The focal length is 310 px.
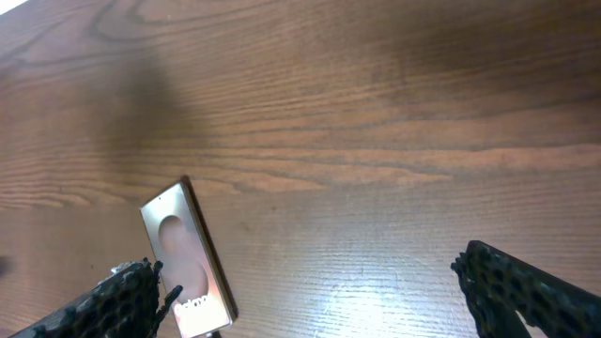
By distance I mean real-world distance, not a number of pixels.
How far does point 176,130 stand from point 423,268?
0.301 m

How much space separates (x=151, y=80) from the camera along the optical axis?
384mm

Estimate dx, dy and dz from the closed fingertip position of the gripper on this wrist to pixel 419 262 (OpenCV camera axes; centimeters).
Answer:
(10.1, 4.4, 15.6)

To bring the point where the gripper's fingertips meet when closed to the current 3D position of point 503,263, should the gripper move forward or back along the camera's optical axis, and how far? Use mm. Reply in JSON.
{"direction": "back", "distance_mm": 18}

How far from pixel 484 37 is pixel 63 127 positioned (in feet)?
1.785

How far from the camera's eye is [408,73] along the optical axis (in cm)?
26.4

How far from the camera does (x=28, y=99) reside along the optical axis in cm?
49.2

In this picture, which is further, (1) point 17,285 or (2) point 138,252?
(1) point 17,285

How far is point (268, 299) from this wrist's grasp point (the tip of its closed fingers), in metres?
0.231

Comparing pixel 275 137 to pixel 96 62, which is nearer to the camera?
pixel 275 137

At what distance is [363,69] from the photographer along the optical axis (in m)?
0.279

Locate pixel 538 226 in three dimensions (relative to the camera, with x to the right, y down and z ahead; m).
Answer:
(0.177, 0.043, 0.221)

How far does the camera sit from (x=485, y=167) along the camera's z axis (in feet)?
0.776

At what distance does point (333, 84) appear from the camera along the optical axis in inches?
11.38

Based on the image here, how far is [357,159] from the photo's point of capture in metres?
0.276

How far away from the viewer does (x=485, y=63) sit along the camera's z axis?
0.241m

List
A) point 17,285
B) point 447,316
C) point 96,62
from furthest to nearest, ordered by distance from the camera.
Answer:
1. point 17,285
2. point 96,62
3. point 447,316

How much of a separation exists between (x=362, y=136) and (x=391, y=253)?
10.5cm

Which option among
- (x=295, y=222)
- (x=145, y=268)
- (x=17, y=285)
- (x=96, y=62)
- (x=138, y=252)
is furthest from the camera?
(x=17, y=285)

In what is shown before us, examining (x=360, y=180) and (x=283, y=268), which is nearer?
(x=360, y=180)

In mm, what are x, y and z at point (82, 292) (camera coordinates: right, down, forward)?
(-294, 171, 412)

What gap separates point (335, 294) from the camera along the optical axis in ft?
0.907

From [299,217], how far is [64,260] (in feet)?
1.218

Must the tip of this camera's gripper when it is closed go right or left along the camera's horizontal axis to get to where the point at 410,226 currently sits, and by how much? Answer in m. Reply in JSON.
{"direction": "right", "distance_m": 0.095}

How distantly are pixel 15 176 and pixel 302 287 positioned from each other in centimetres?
51.7

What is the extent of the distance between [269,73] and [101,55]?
0.276 m

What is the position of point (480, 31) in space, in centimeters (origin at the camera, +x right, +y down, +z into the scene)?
(14.8, -11.0, 24.4)
